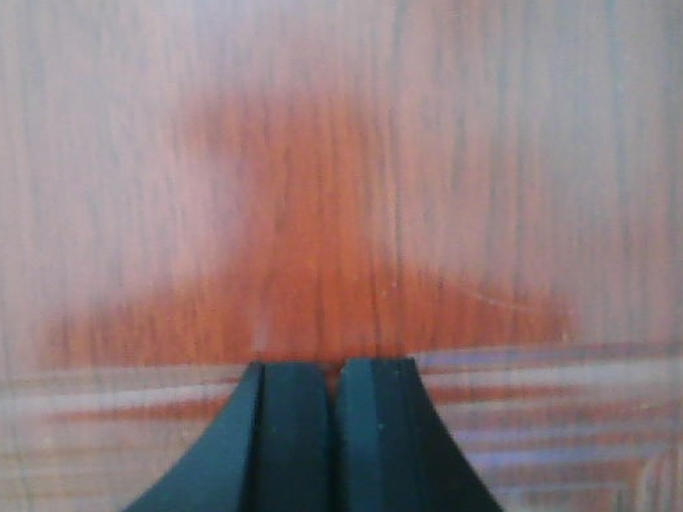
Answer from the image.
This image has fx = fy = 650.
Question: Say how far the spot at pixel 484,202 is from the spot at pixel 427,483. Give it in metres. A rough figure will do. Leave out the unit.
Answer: 0.05

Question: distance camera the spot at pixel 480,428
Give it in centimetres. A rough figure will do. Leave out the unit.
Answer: 12

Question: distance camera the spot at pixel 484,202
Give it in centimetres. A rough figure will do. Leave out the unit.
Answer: 11

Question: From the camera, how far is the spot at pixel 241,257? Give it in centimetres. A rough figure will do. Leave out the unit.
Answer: 11

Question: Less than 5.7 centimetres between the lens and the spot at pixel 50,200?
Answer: nope

